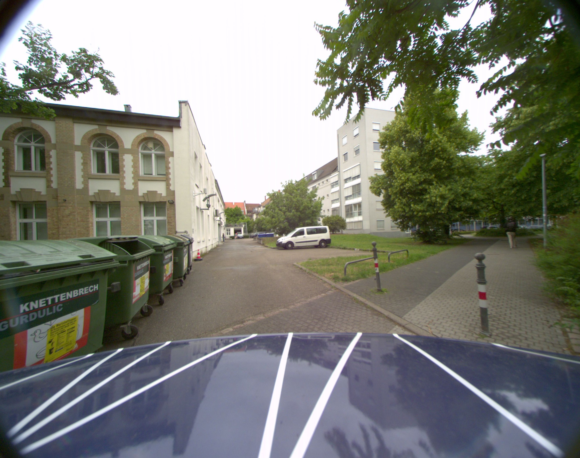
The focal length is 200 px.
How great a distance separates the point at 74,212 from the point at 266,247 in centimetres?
1542

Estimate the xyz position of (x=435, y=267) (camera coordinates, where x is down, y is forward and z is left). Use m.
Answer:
(1.35, 7.66, -5.43)

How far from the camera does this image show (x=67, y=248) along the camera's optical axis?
9756 mm

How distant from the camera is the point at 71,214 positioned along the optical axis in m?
9.80

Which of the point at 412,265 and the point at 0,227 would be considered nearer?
the point at 412,265

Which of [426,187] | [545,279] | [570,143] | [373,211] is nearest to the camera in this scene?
[570,143]

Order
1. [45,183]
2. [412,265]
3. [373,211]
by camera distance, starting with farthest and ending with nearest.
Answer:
[373,211]
[45,183]
[412,265]

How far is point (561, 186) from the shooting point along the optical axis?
35.8ft

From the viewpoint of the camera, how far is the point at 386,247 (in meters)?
15.5

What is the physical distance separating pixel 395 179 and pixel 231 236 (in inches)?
2228

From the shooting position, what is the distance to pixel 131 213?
34.5ft

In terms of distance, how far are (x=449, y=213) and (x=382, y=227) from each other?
1801cm

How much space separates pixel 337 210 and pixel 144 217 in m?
32.6

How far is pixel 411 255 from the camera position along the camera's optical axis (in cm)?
982

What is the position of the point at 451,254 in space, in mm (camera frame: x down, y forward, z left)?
(1233, 10844, -8558)

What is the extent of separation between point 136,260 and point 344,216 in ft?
117

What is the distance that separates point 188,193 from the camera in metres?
11.2

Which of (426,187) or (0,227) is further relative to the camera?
(426,187)

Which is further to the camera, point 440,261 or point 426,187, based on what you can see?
point 426,187

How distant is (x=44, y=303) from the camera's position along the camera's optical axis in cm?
161

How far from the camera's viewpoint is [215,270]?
8.60 metres

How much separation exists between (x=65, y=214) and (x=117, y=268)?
1107cm

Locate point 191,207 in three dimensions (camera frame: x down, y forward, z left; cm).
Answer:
(-133, 1154, 563)
